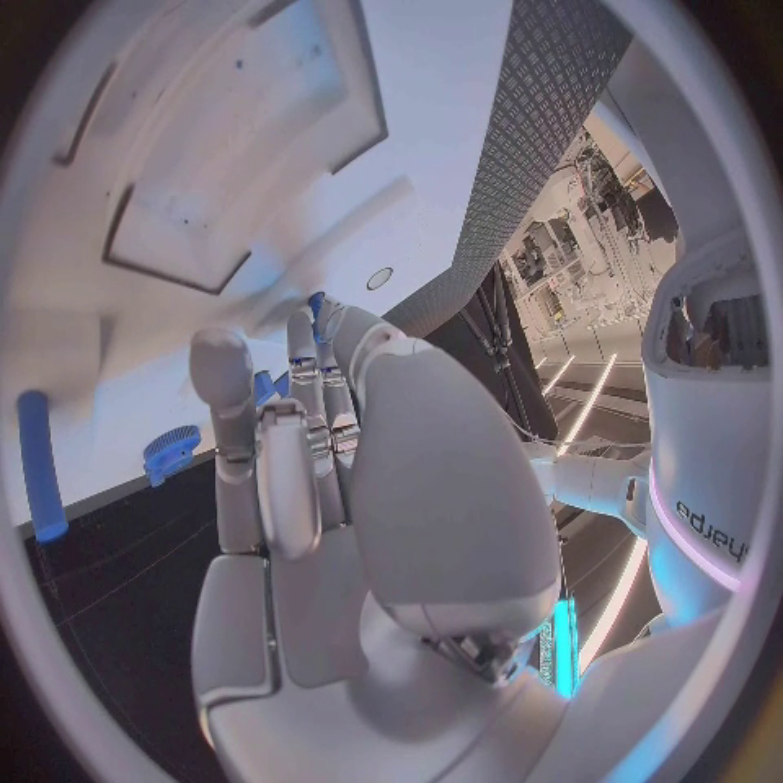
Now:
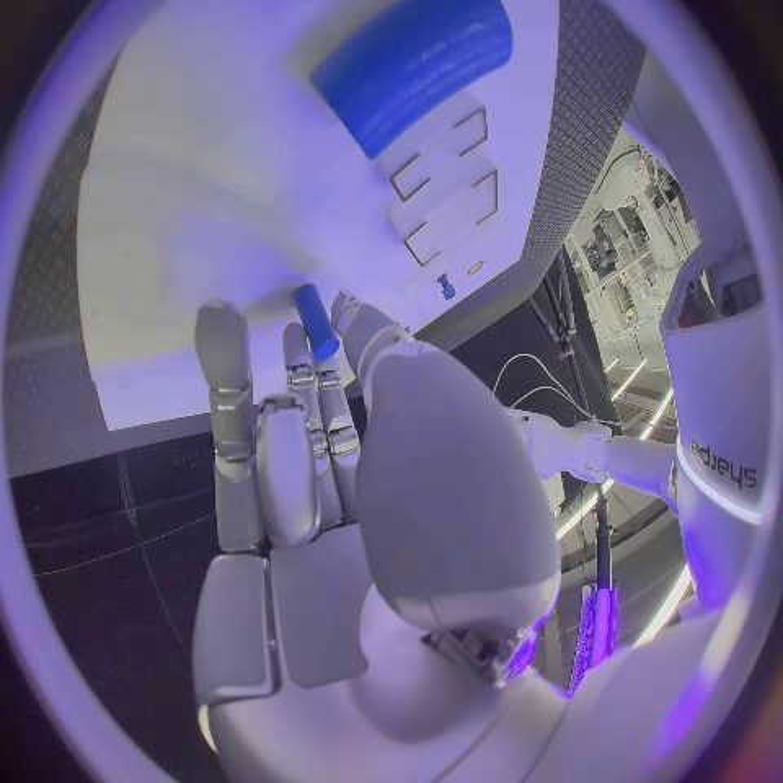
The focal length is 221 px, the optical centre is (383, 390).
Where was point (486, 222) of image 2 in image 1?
[390, 195]
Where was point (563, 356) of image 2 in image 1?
[499, 368]
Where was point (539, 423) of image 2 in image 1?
hidden
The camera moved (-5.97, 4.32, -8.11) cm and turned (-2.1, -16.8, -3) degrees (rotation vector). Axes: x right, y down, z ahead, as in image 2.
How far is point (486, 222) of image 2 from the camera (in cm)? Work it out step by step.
Match in image 1: (390, 195)
Lens distortion: too large to triangulate
Estimated depth: about 16.4 cm
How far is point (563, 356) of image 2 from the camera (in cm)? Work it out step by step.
Match in image 1: (499, 368)
Lens distortion: too large to triangulate
Estimated depth: about 58.8 cm
